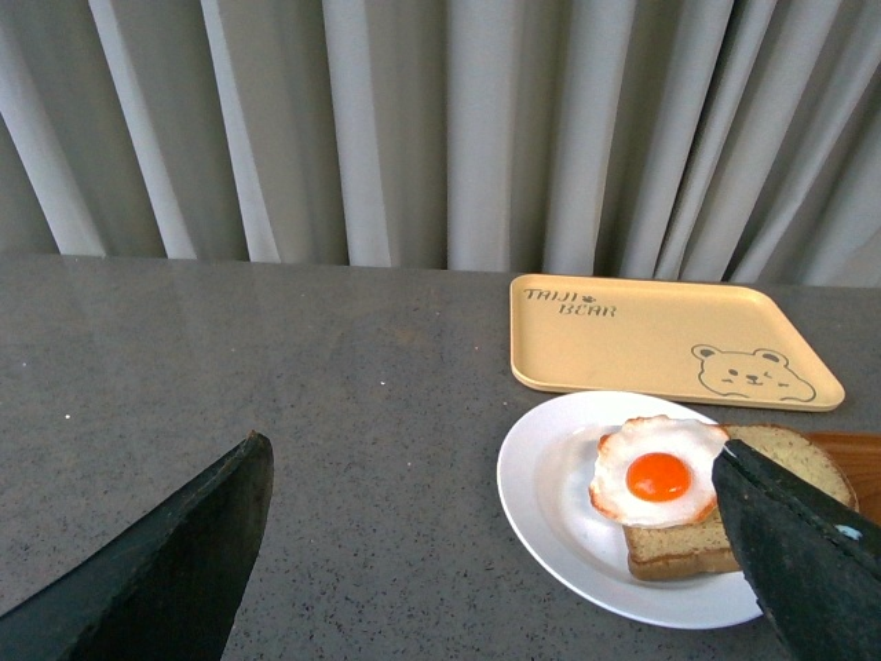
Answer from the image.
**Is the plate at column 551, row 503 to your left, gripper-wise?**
No.

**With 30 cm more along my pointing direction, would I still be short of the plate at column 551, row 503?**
No.

